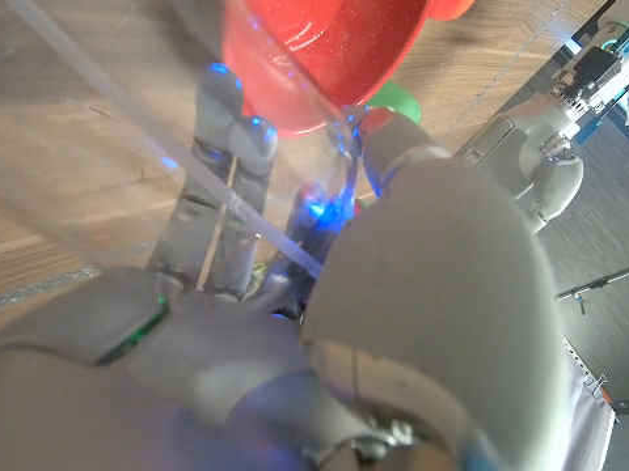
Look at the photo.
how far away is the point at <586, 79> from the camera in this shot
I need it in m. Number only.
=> 0.345
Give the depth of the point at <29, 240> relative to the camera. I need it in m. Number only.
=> 0.270
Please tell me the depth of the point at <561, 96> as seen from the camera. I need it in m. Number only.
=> 0.372
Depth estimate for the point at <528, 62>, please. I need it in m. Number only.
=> 0.634
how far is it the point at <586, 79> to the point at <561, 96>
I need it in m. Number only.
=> 0.029
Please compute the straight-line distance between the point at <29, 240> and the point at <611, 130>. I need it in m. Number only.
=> 2.312
